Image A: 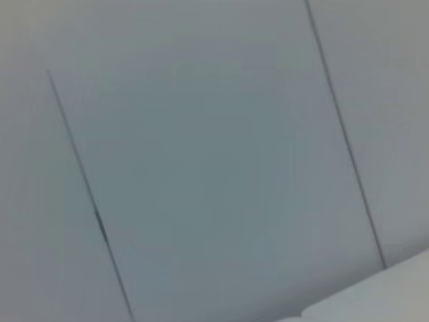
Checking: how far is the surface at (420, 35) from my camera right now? 45.7 inches
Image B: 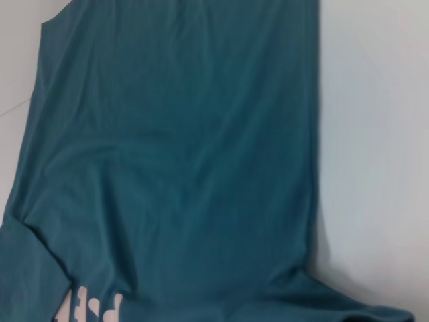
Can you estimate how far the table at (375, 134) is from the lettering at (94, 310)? 12.1 inches
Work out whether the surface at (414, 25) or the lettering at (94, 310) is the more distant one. the lettering at (94, 310)
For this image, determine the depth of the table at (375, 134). 10.7 inches
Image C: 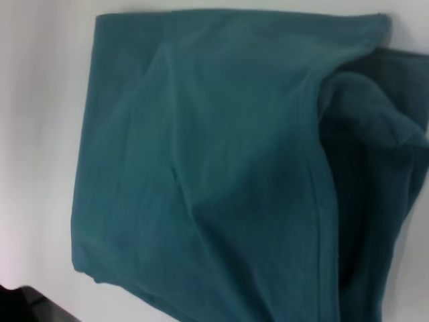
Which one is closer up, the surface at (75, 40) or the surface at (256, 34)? the surface at (256, 34)
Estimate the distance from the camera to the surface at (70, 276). 15.8 inches
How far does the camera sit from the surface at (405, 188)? 8.5 inches
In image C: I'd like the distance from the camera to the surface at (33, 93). 17.5 inches
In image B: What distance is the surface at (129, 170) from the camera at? 17.4 inches
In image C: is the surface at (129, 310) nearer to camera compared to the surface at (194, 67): no
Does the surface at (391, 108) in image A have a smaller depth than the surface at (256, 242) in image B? no
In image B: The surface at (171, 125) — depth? 16.3 inches
